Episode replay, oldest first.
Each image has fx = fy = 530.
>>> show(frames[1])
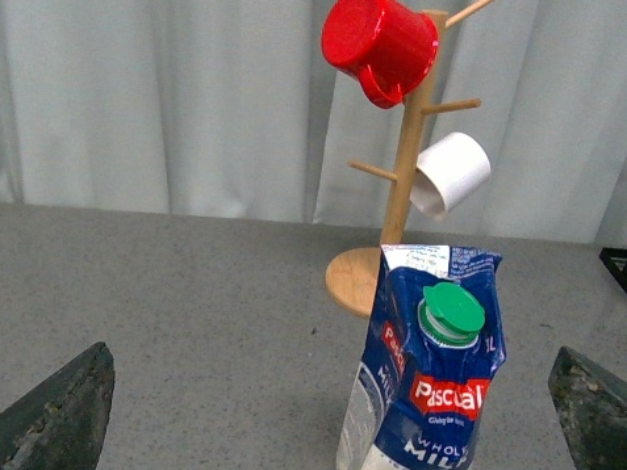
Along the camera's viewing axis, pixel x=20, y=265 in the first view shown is 0.574m out.
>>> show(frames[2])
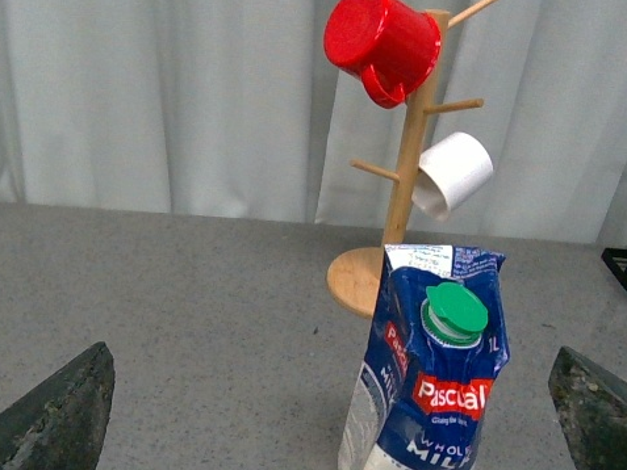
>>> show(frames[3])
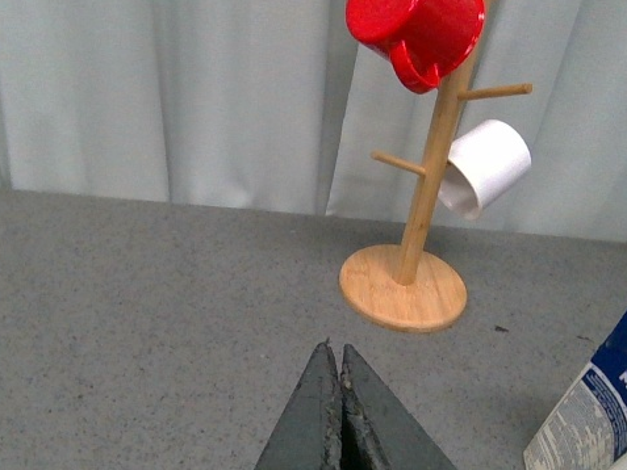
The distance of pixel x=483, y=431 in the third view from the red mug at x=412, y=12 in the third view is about 0.310m.
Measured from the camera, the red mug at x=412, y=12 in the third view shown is 0.341m away.
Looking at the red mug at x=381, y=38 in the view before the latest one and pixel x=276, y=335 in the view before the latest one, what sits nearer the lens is the red mug at x=381, y=38 in the view before the latest one.
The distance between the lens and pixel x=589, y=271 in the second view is 0.678m.
